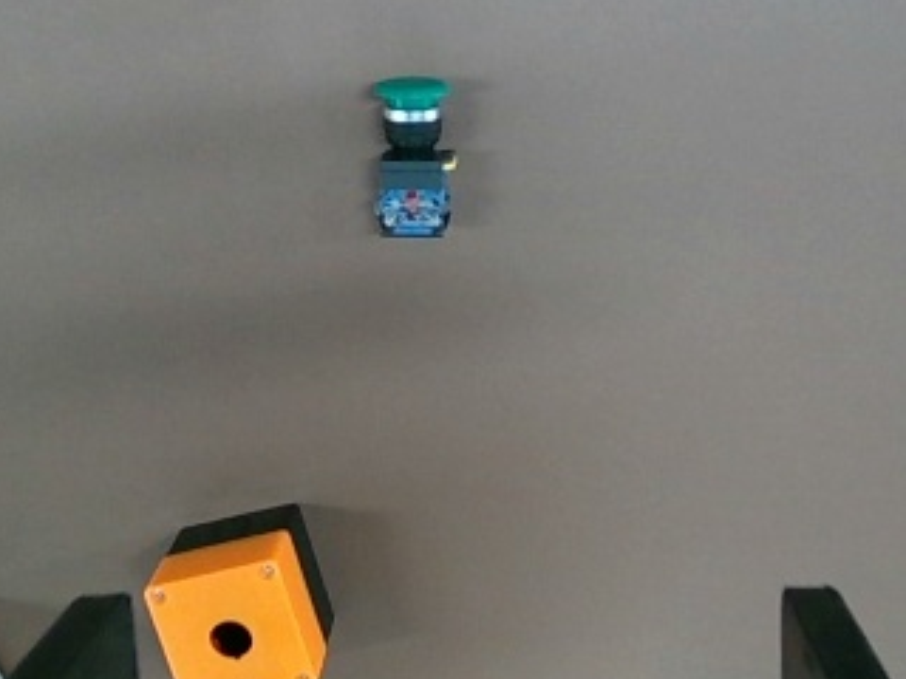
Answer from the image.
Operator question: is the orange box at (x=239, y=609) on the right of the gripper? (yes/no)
no
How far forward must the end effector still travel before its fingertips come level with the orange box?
38.2 centimeters
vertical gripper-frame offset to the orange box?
down by 19.2 centimeters
